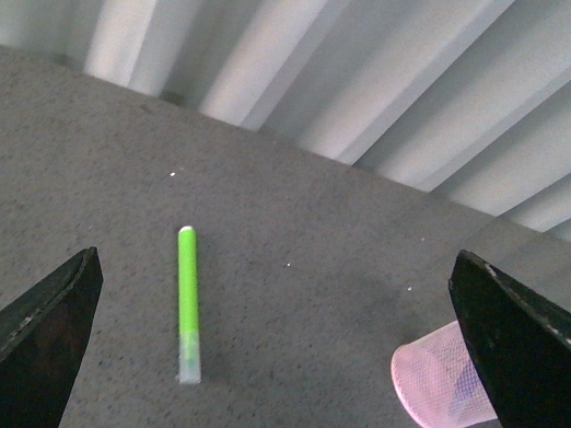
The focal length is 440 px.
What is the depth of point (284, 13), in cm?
45.0
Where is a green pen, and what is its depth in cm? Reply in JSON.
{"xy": [190, 366], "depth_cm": 31.9}
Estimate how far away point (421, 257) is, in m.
0.57
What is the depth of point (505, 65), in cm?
53.3
